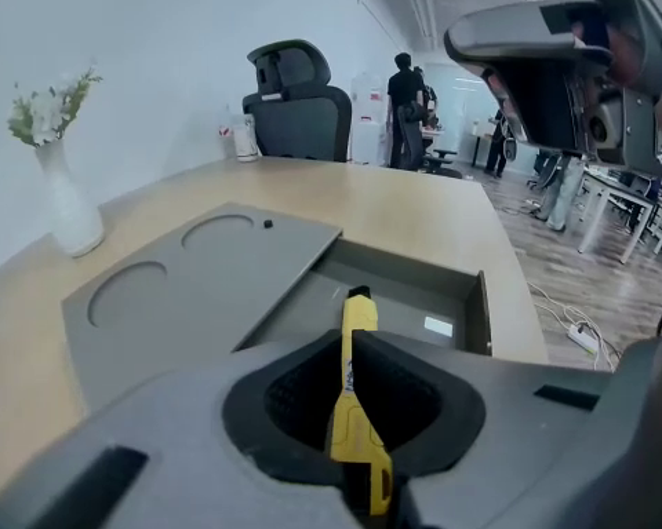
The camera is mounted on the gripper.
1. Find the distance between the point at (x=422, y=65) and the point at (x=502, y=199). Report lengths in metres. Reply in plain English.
Roughly 3.60m in a straight line.
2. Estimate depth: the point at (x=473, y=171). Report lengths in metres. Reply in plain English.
It's 3.27m away.
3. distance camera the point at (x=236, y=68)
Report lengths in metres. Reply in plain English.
Close to 0.61m.
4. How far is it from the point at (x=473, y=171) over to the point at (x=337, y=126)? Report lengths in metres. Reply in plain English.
Roughly 4.10m in a straight line.
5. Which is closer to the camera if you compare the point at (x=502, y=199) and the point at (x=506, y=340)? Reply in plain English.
The point at (x=506, y=340) is closer.
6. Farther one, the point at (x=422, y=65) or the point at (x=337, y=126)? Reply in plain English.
It would be the point at (x=422, y=65).
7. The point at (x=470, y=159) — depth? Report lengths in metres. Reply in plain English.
It's roughly 3.85m from the lens.
